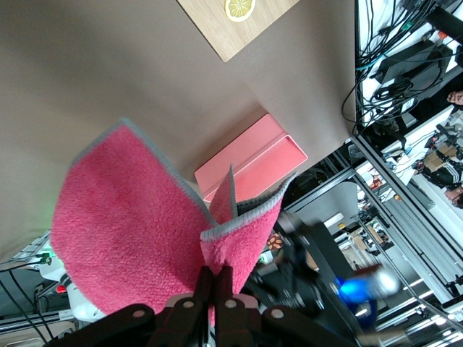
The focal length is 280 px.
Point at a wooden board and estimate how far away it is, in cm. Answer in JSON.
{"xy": [228, 36], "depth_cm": 51.2}
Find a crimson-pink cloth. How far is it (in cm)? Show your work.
Location: (135, 234)
Edges: (59, 196), (253, 266)
Span in pixels = √((253 - 59)² + (266 - 196)²) = 206 px
Actual span ≈ 13.1 cm
Distance = focal length · actual span / span in pixels = 280 · 13.1 / 206 = 17.8 cm
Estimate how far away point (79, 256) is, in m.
0.172
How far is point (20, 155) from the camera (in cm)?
50.7
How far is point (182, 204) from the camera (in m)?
0.176
